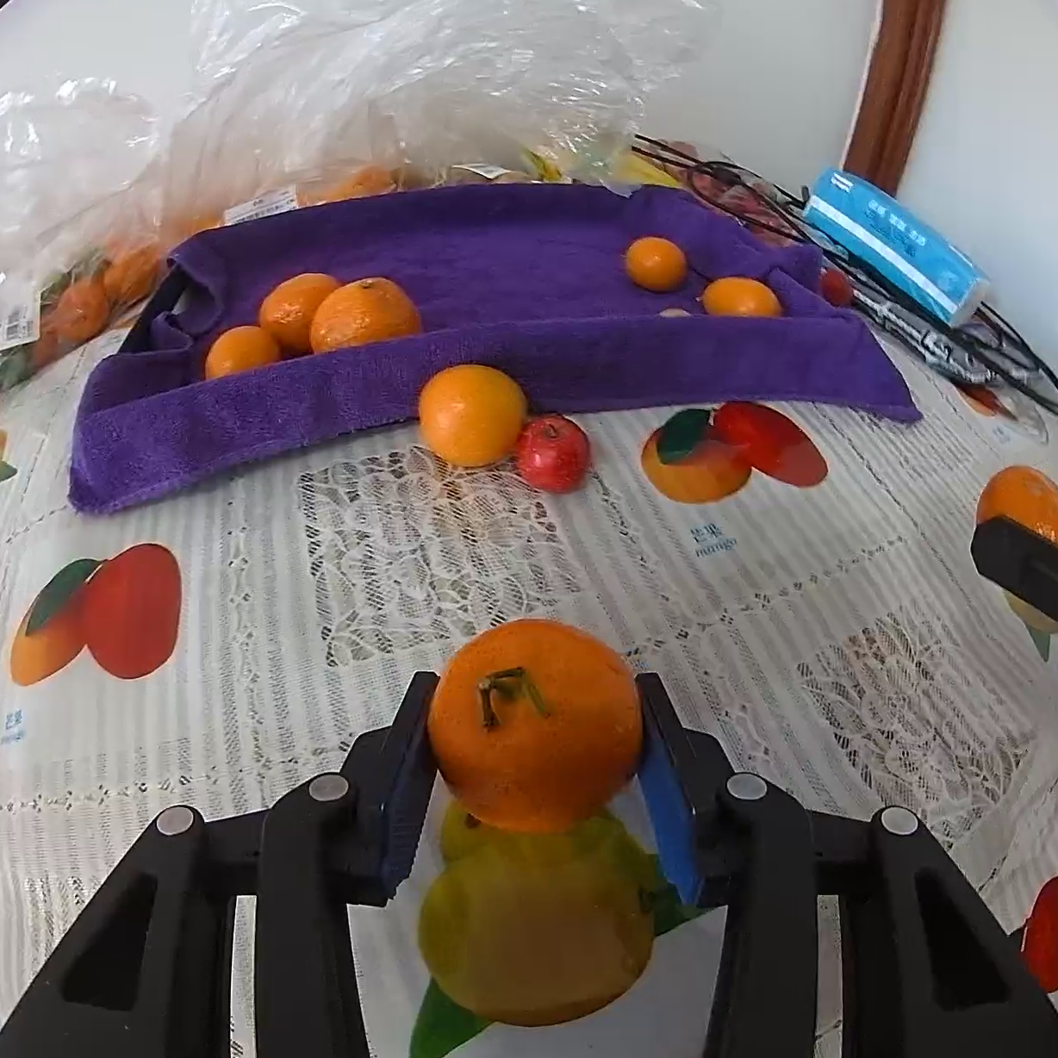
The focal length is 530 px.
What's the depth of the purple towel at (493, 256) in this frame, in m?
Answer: ~0.280 m
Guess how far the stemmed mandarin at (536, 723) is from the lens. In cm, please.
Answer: ~8.8 cm
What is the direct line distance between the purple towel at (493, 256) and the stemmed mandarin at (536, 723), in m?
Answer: ~0.282 m
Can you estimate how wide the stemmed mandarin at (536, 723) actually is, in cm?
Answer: ~3.9 cm
